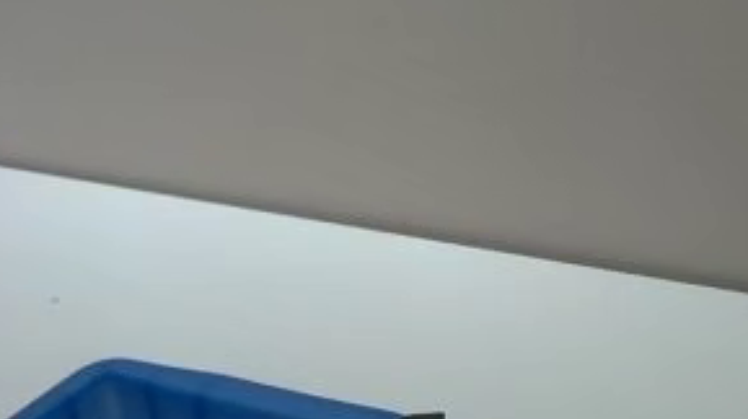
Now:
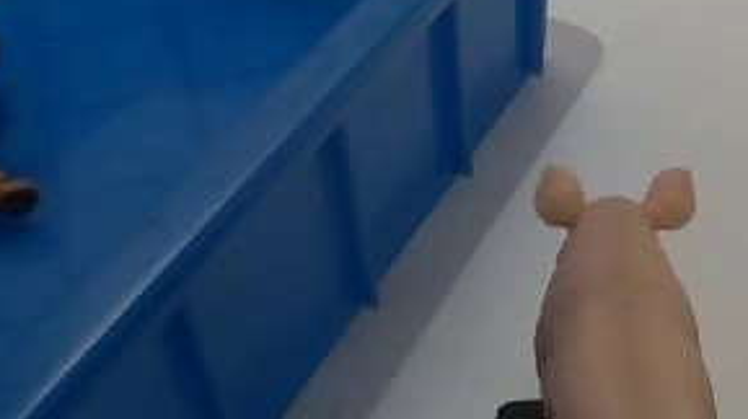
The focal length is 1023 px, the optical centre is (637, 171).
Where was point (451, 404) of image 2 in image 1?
out of view
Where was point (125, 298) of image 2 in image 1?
out of view
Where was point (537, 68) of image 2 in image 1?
out of view
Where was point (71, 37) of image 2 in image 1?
out of view
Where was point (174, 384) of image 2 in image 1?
out of view
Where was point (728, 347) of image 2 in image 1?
out of view
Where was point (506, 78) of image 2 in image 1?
out of view
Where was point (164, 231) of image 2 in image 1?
out of view
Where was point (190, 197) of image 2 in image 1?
out of view
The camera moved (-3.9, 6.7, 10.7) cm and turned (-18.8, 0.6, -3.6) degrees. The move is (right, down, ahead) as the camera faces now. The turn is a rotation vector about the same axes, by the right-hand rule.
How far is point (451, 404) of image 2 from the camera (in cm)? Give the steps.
Same point in image 1: out of view, so can't triangulate
Estimated depth ≈ 21.8 cm
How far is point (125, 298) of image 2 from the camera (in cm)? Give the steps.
Same point in image 1: out of view, so can't triangulate
Estimated depth ≈ 14.1 cm
